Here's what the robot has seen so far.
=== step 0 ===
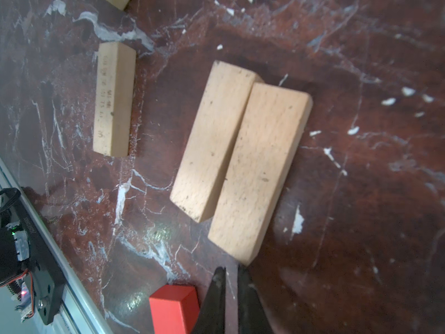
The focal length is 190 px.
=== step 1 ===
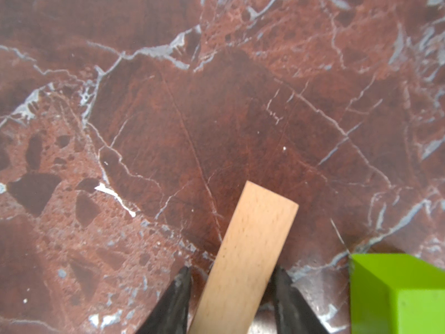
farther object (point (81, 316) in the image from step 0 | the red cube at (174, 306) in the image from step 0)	point (81, 316) in the image from step 0
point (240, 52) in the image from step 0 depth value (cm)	10.1
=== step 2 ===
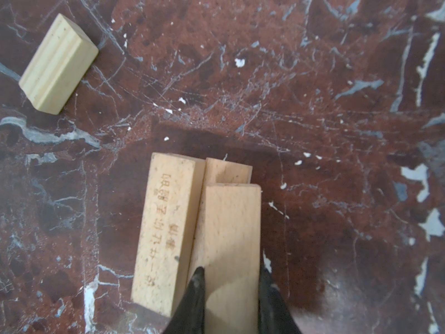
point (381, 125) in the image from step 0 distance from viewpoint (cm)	7.2
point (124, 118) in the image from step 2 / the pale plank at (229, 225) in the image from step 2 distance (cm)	10.8
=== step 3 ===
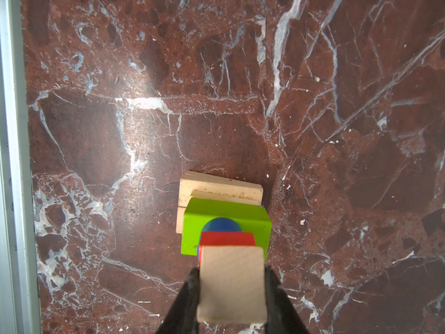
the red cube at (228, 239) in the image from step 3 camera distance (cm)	9.9
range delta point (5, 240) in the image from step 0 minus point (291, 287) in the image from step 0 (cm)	14.6
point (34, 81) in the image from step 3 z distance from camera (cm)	18.1
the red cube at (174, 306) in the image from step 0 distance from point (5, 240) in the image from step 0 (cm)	26.6
